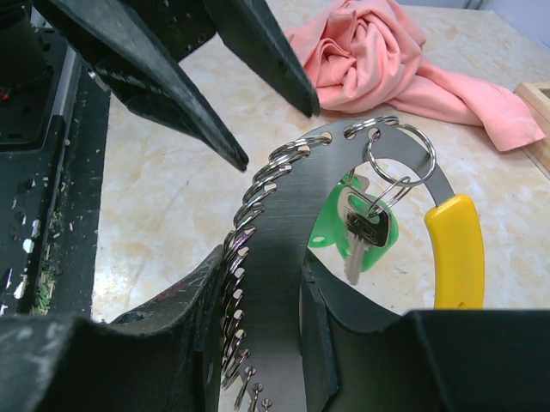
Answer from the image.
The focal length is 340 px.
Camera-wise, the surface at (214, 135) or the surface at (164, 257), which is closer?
surface at (214, 135)
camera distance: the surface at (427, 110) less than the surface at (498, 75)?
Yes
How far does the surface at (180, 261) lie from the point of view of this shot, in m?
0.249
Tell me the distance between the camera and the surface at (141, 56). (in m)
0.109
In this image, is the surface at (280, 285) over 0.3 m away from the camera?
No
